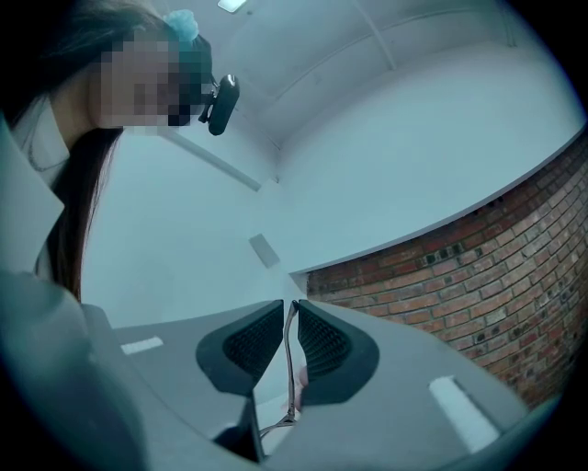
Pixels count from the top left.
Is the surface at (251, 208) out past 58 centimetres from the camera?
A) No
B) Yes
B
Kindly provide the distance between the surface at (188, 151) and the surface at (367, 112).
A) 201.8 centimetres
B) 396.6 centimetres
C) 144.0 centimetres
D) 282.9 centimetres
C
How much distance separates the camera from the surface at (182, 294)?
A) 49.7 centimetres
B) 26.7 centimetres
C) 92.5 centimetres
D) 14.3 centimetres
A
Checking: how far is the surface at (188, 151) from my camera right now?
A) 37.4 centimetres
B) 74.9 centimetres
B
